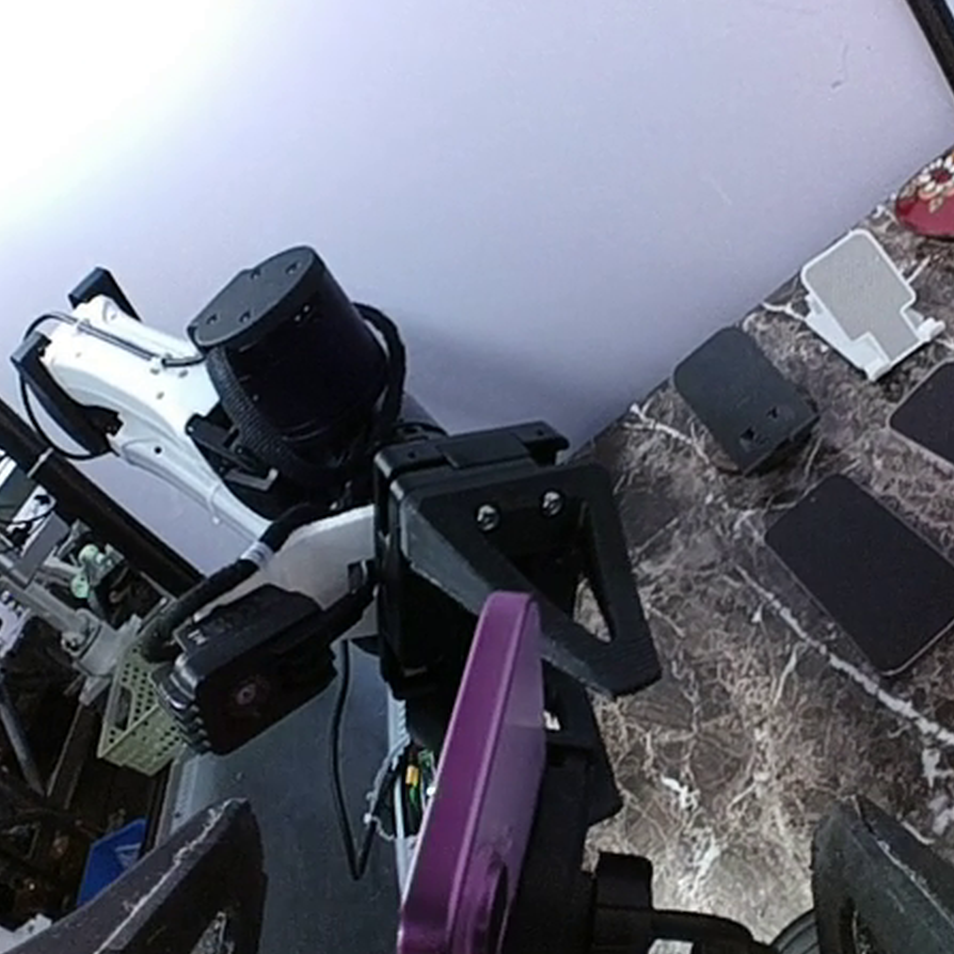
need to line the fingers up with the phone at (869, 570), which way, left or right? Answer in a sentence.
Relative to the end effector, the phone at (869, 570) falls on the right.
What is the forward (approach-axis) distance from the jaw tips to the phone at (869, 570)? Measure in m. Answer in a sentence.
To be level with the phone at (869, 570), the gripper must still advance 0.261m.
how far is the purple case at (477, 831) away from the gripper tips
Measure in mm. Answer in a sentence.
The separation between the fingertips and the purple case at (477, 831) measures 10mm.
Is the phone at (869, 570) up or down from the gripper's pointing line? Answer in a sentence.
For pointing at the phone at (869, 570), the required vertical shift in the gripper frame is down.
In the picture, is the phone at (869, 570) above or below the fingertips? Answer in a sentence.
In the picture, the phone at (869, 570) is above the fingertips.
